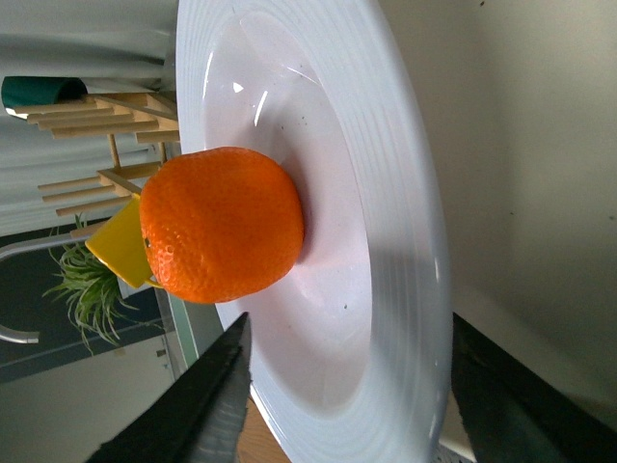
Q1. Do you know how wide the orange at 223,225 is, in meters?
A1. 0.065

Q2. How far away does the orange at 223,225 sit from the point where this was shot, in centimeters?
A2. 14.1

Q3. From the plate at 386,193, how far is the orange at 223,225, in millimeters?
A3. 80

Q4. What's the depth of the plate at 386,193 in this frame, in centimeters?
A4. 7.6

